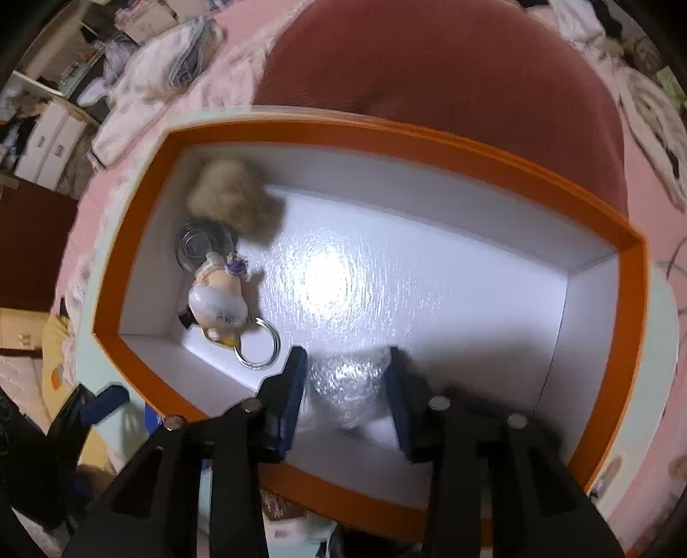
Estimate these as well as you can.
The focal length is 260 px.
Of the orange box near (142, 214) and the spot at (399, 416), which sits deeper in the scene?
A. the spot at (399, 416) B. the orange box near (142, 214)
B
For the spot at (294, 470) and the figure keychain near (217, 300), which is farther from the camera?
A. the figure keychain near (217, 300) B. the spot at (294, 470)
A
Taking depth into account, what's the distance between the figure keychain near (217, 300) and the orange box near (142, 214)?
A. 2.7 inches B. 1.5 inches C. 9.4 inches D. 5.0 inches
A
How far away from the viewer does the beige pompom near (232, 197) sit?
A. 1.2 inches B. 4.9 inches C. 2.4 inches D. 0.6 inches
B
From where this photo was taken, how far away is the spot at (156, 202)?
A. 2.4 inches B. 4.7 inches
B
